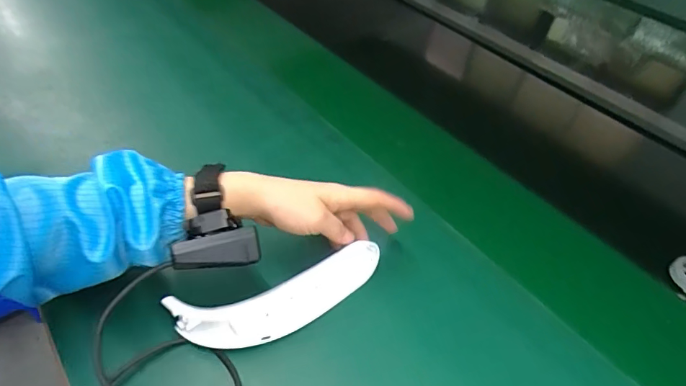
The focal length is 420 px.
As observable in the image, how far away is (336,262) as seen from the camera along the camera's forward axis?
40.5 cm

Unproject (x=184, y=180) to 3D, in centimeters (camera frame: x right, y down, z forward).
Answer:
(-13.3, -1.1, 35.0)

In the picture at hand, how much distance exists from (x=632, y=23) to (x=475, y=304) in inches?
65.71

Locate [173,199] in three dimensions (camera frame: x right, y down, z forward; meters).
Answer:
(-0.139, 0.006, 0.340)

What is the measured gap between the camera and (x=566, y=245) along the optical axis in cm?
48.3

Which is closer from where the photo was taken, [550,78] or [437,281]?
[437,281]

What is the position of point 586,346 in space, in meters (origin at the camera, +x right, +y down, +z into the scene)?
(0.232, 0.146, 0.395)

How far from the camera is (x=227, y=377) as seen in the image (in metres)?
0.356

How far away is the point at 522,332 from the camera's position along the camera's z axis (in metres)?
0.404

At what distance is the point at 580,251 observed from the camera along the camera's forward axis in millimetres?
475

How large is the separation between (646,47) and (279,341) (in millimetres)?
1828

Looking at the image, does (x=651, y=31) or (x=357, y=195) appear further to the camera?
(x=651, y=31)

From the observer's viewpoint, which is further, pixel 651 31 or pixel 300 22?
pixel 651 31

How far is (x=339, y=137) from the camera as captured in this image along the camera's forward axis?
57.8 cm

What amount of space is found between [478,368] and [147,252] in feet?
1.003

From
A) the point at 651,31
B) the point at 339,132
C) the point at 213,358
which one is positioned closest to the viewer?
the point at 213,358

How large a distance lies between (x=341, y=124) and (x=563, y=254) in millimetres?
324

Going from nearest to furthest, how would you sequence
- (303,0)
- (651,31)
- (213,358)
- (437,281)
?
(213,358) < (437,281) < (303,0) < (651,31)

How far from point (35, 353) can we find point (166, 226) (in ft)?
3.561

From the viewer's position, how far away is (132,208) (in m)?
0.328

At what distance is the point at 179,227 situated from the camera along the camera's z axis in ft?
1.147

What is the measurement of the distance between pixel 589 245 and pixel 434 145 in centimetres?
21.8

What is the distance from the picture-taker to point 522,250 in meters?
0.514
